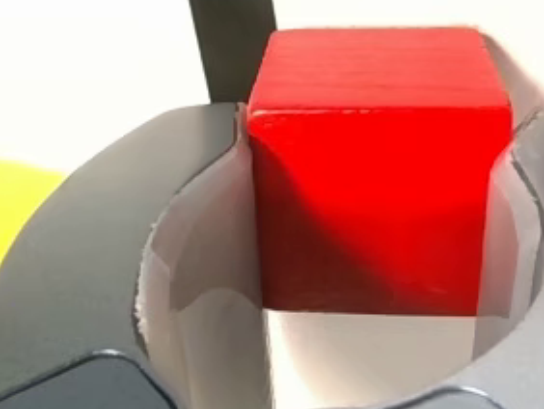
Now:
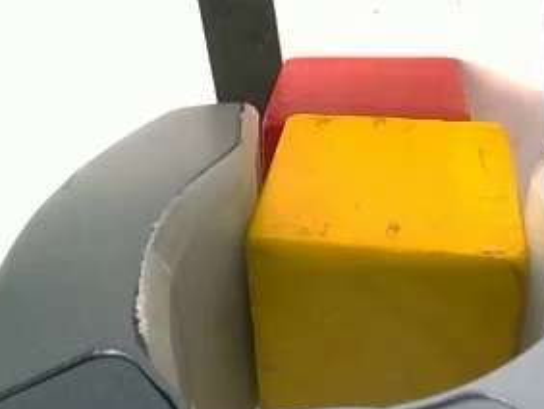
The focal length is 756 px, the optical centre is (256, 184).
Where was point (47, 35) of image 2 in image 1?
out of view
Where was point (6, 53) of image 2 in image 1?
out of view
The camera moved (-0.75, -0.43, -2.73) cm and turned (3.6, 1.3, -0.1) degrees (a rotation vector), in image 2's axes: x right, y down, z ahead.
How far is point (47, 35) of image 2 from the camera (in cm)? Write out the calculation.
Match in image 1: out of view, so can't triangulate
Depth by eye ≈ 19.0 cm
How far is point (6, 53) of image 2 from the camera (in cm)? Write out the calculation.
Match in image 1: out of view, so can't triangulate
Depth by eye ≈ 19.4 cm
